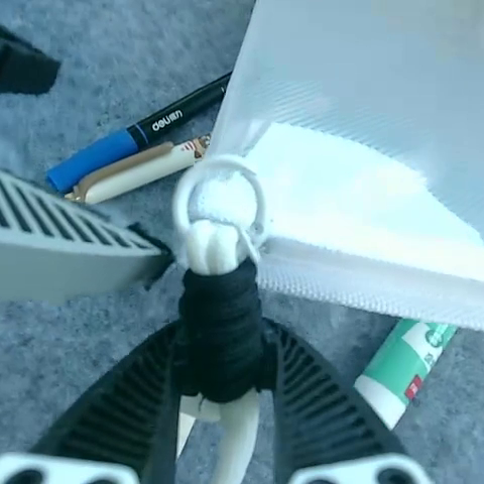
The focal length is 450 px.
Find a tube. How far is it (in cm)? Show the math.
Pixel: (402, 366)
Edges: (378, 349), (423, 378)
Size in the image = √((423 − 378)² + (378 − 349)²) = 54 px
Actual size ≈ 1.9 cm
Distance = focal length × actual size ÷ size in the image = 450 × 1.9 ÷ 54 = 15.8 cm
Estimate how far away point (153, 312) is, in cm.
18.2
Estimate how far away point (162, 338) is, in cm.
11.1
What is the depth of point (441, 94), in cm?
21.2
